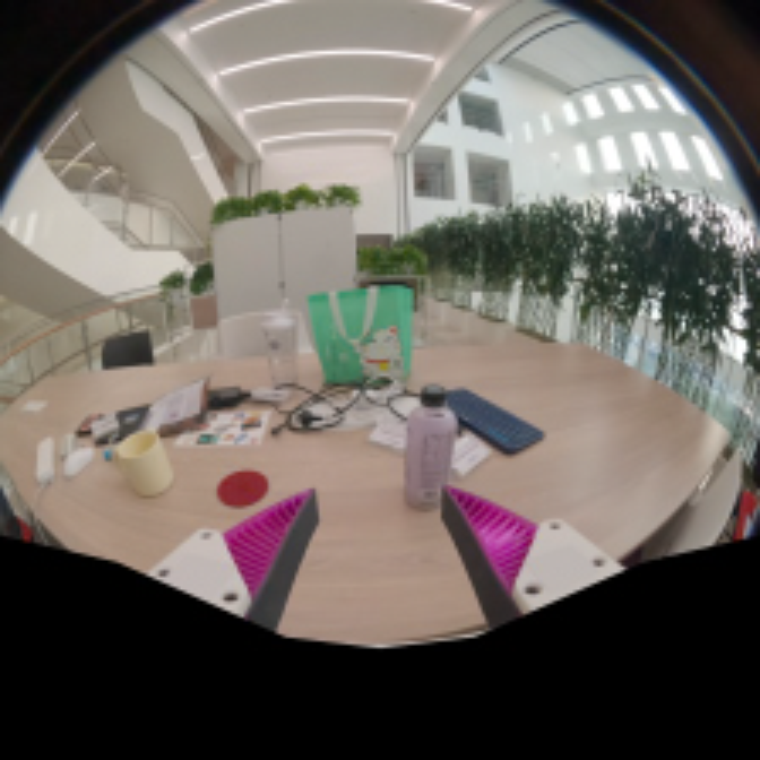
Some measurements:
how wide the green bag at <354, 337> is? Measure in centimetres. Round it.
My estimate is 26 centimetres.
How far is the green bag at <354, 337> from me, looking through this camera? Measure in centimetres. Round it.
Approximately 76 centimetres.
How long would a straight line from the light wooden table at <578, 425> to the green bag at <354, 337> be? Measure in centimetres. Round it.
Roughly 60 centimetres in a straight line.
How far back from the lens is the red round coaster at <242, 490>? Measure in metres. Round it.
Approximately 0.41 metres.
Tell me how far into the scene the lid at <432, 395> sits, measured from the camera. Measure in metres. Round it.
It's 0.36 metres away.
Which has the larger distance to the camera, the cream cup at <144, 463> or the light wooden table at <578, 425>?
The light wooden table, I'd say.
